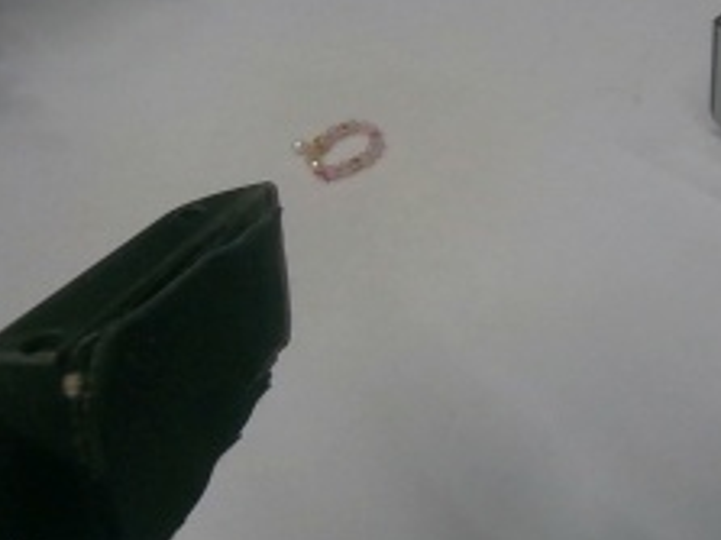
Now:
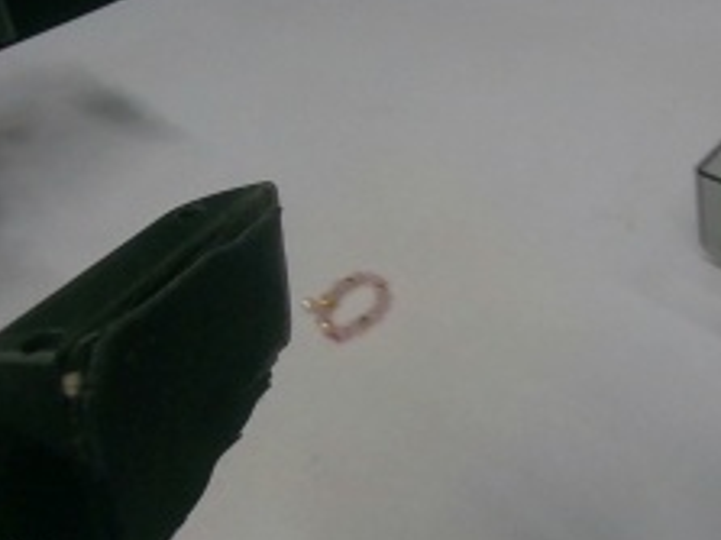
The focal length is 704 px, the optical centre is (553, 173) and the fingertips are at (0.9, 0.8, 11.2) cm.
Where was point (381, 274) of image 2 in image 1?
[377, 124]
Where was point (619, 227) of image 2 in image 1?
[624, 100]
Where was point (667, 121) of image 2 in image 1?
[684, 9]
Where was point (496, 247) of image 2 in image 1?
[497, 108]
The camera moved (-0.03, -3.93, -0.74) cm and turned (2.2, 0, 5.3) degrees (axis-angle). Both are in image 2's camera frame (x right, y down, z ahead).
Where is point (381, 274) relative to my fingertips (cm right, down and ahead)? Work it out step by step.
In image 1: (377, 124)
Lens distortion: small
Without the rotation = (377, 124) rotated by (-2.2, 0, -5.3) degrees = (375, 167)
Shift in y = 167 - 274 = -107 px
Pixels from centre = 167 - 173 = -6 px
Depth = (focal length × move down - pixels from centre × move ahead) / shift = (704 × (-3.93) - (-6) × (-0.74)) / (-107) = (-2766.72 - 4.44) / (-107) = -2771.16 / (-107) = 25.9 cm
Right of the camera = (x - centre x) × depth / focal length = (381 - 553) × 25.9 / 704 = -6.3 cm
Down from the camera = (y - centre y) × depth / focal length = (274 - 173) × 25.9 / 704 = 3.7 cm
From the fingertips = (right, down, depth) - fingertips = (-6.3, 3.7, 25.9) - (0.9, 0.8, 11.2) = (-7.2, 2.9, 14.7) cm
Between the fingers? no
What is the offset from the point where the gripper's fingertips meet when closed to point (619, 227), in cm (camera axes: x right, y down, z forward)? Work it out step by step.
In image 1: (624, 100)
Lens distortion: small
Without the rotation = (624, 100) rotated by (-2.2, 0, -5.3) degrees = (618, 121)
Shift in y = 121 - 227 = -106 px
Pixels from centre = 121 - 173 = -52 px
Depth = (focal length × move down - pixels from centre × move ahead) / shift = (704 × (-3.93) - (-52) × (-0.74)) / (-106) = (-2766.72 - 38.48) / (-106) = -2805.2 / (-106) = 26.5 cm
Right of the camera = (x - centre x) × depth / focal length = (619 - 553) × 26.5 / 704 = 2.5 cm
Down from the camera = (y - centre y) × depth / focal length = (227 - 173) × 26.5 / 704 = 2.0 cm
From the fingertips = (right, down, depth) - fingertips = (2.5, 2.0, 26.5) - (0.9, 0.8, 11.2) = (1.6, 1.2, 15.3) cm
Between the fingers? no
